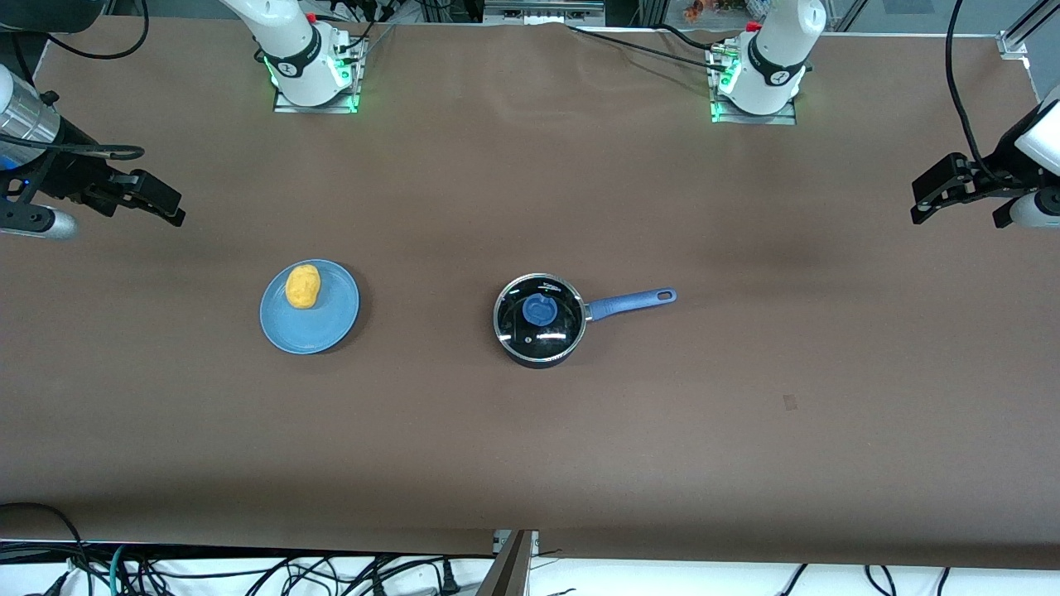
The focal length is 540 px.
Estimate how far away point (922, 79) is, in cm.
128.8
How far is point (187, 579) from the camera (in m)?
0.948
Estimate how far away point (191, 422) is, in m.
1.025
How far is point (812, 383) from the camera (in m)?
1.050
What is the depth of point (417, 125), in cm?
124.0
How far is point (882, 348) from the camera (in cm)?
107.2
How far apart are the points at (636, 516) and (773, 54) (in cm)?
95.6
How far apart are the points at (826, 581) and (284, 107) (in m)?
1.477
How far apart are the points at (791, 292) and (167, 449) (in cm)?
125.5
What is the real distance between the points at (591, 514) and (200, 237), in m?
0.983
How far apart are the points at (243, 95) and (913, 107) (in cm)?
156.4
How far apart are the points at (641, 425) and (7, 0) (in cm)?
98.6
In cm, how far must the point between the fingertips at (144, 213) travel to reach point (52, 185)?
14.1
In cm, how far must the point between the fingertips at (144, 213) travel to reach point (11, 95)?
23.1
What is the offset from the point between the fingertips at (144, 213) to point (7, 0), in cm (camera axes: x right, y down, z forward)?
7.9, -12.6, -26.2
